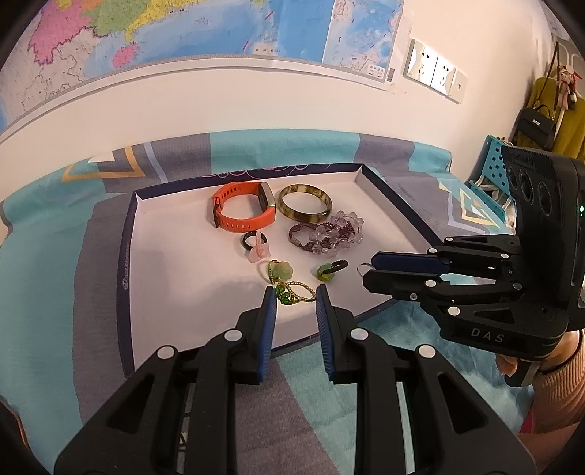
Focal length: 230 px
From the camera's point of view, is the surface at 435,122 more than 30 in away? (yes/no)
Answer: no
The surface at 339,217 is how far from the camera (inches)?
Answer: It's 9.4 in away.
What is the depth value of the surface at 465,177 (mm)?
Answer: 667 mm.
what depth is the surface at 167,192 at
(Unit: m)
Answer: The depth is 0.209 m.
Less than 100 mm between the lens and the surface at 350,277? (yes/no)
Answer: no
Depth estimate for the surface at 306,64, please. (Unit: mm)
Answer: Depth: 255 mm.
